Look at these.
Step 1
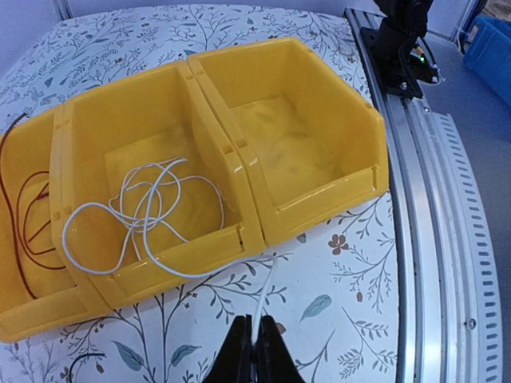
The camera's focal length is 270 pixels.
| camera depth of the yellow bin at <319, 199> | 7.8 inches |
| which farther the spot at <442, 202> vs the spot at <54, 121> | The spot at <442, 202> |
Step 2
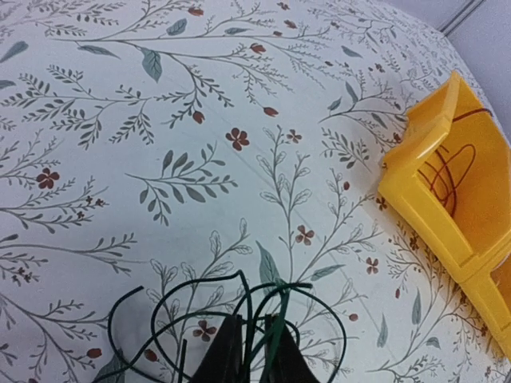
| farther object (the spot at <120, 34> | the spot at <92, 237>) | The spot at <120, 34> |
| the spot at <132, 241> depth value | 5.4 inches |
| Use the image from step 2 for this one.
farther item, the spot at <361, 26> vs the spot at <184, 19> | The spot at <361, 26> |
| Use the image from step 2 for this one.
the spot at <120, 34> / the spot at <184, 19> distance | 2.5 inches |
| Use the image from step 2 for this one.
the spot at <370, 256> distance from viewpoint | 7.4 inches |
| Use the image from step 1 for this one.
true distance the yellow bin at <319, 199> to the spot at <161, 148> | 6.5 inches |
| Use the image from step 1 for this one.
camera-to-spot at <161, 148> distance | 10.5 inches |
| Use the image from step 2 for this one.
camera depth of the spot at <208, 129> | 7.1 inches |
